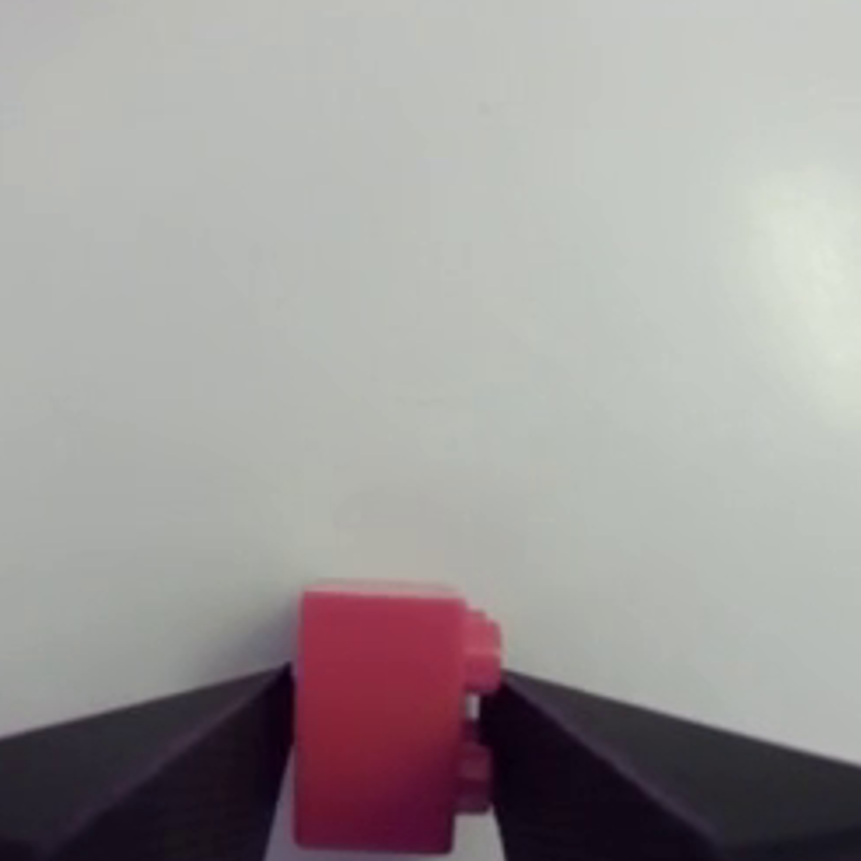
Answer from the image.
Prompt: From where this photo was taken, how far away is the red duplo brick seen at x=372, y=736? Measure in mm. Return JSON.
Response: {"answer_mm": 94}

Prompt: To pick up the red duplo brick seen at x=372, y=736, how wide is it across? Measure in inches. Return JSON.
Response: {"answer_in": 0.9}

